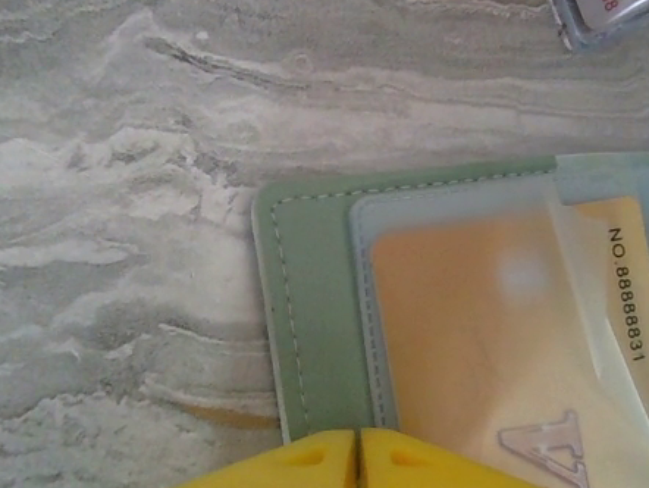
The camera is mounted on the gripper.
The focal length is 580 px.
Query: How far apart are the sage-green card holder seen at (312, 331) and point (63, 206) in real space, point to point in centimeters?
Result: 4.3 cm
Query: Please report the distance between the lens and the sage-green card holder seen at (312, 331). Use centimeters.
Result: 9.6 cm
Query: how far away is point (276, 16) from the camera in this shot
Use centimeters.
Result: 9.9 cm
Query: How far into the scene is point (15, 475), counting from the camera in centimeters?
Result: 8.0 cm
